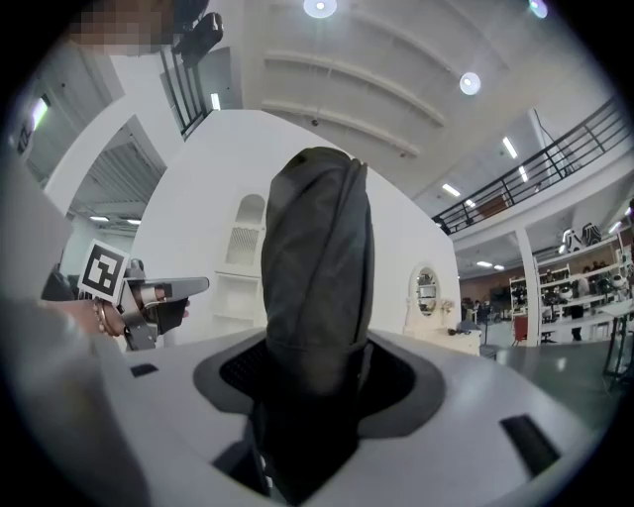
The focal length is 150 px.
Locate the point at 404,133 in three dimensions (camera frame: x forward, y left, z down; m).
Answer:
(3.664, -2.798, -3.934)

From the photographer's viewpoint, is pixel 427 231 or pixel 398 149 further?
pixel 398 149

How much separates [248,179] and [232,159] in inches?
13.22

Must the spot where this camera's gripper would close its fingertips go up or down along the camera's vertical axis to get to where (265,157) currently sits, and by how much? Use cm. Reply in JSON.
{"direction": "up", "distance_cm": 105.0}

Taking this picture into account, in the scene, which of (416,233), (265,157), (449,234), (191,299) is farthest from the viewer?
(449,234)

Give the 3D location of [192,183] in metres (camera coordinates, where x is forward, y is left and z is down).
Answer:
(1.017, 1.117, -0.623)

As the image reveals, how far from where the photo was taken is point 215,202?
1.03 metres

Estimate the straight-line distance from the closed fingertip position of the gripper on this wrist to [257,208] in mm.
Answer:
1038

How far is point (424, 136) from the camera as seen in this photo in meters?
3.46

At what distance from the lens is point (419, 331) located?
1.21 metres

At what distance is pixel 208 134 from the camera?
1.23 meters

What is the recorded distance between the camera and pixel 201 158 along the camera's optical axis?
1116 mm

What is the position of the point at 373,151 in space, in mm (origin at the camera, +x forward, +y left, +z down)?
(4161, -1812, -3377)

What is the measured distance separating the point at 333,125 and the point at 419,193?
3.90 m

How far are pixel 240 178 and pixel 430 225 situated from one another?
2.41 metres

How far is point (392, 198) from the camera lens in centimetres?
171.0

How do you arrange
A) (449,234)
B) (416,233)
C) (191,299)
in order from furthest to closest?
1. (449,234)
2. (416,233)
3. (191,299)

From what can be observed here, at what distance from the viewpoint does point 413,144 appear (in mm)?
3874

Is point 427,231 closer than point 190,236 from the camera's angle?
No

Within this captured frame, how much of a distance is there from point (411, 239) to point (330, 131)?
13.690 ft

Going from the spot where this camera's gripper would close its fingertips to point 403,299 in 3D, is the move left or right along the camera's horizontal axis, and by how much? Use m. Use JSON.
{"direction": "right", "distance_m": 0.880}

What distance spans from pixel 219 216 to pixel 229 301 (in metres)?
0.65

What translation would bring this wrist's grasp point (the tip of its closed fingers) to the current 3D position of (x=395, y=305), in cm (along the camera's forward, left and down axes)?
(122.7, -76.7, 45.8)

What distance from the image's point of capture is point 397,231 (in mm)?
1574

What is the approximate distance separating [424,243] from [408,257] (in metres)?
0.42

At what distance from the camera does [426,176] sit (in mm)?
4271

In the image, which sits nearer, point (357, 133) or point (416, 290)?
point (416, 290)
